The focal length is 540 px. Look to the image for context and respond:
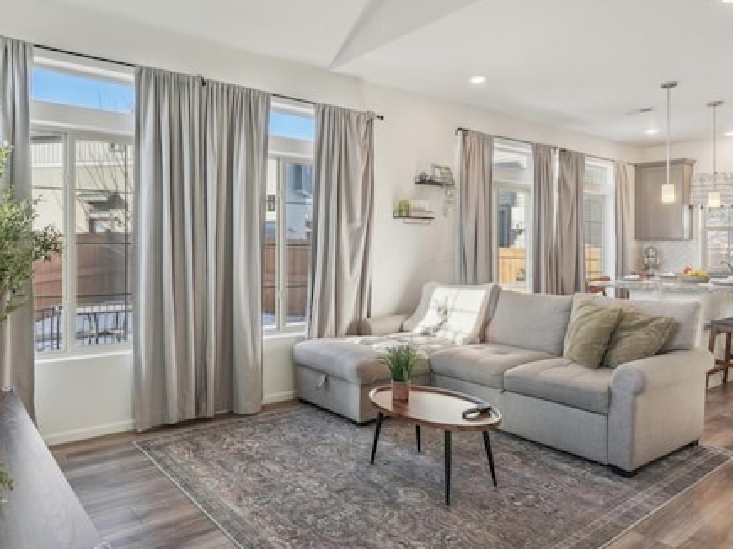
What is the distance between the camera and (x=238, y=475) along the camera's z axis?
323 centimetres

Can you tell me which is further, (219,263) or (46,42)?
(219,263)

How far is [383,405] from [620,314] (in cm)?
193

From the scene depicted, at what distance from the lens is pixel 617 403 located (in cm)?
344

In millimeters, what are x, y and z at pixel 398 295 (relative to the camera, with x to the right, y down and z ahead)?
(310, 209, 5684)

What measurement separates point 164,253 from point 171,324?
0.52m

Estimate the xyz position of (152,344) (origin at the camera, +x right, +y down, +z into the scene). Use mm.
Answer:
(-1555, 505, 3834)

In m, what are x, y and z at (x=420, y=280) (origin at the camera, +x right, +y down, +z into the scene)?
(0.55, 0.05, 5.87)

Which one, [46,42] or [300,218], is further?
[300,218]

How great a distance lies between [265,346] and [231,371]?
1.40ft

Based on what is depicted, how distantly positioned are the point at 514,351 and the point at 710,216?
18.4 feet

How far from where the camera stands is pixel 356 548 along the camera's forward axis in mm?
2538

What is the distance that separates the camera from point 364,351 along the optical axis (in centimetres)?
424

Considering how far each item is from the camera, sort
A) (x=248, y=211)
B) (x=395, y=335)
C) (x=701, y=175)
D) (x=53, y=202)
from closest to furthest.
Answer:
(x=53, y=202)
(x=248, y=211)
(x=395, y=335)
(x=701, y=175)

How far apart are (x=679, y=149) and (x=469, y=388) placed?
633cm

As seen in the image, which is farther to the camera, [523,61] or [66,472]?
[523,61]

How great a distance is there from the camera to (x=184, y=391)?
4021mm

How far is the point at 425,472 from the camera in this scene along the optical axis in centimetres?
333

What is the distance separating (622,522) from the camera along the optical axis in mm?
2873

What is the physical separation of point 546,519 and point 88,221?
11.3ft

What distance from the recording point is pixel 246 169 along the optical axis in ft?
14.0

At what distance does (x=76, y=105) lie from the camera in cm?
361

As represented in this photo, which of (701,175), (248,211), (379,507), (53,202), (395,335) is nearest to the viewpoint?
(379,507)
